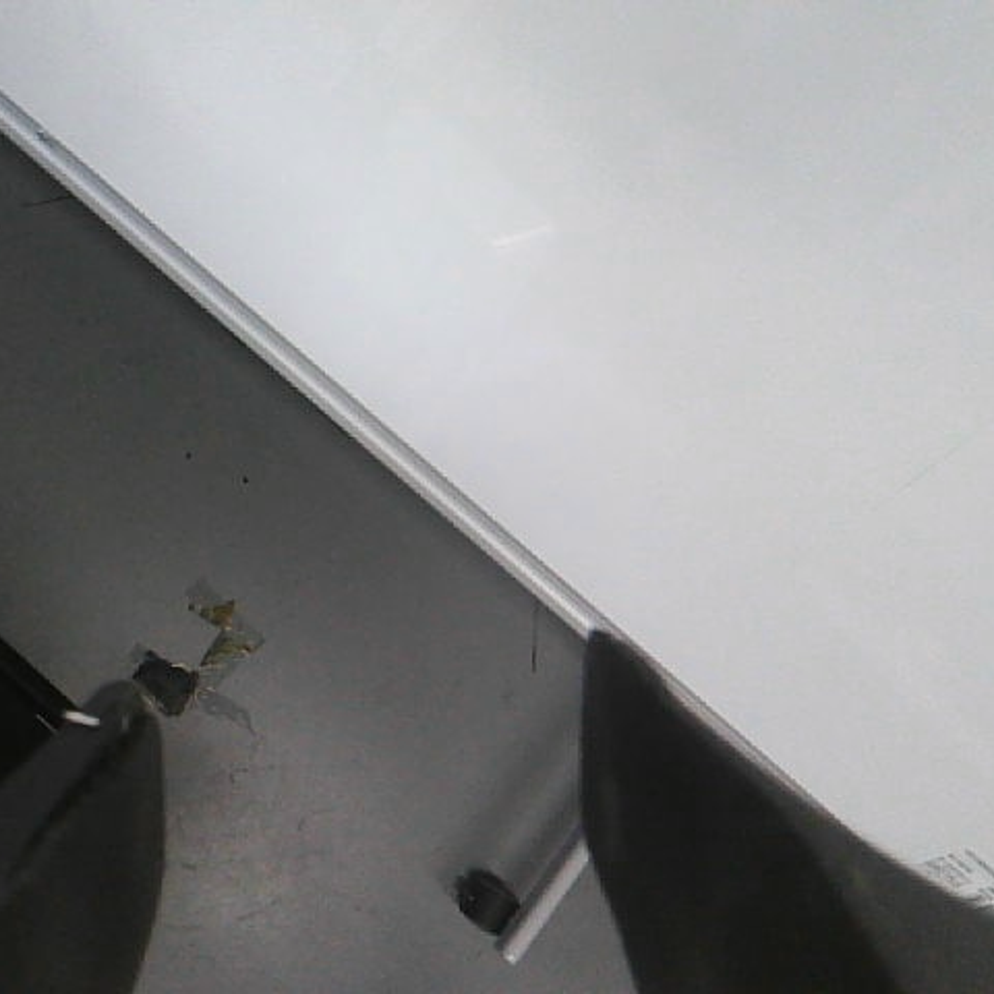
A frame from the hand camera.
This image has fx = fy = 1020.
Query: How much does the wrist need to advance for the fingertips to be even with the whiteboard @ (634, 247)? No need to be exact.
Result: 26 cm
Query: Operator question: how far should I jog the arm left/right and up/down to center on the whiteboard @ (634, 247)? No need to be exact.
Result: 9 cm to the right, then 2 cm up
